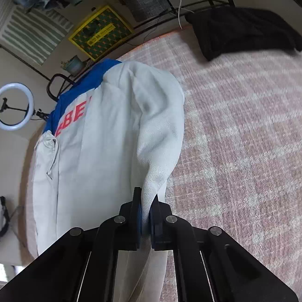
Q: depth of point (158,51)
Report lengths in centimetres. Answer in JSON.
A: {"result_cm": 27.7}
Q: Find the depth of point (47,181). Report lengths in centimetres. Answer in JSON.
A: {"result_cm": 29.6}
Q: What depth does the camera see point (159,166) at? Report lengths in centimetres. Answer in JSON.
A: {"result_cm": 12.0}
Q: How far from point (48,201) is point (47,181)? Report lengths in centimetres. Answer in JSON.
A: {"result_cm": 5.8}
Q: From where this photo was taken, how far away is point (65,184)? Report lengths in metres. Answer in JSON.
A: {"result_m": 0.247}
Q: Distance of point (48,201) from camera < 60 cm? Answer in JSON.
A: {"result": true}
